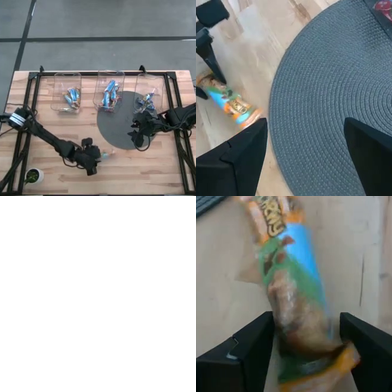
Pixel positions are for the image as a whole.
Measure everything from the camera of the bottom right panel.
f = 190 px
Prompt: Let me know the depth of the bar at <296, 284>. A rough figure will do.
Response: 9 cm

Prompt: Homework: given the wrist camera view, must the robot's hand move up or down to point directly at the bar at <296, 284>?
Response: up

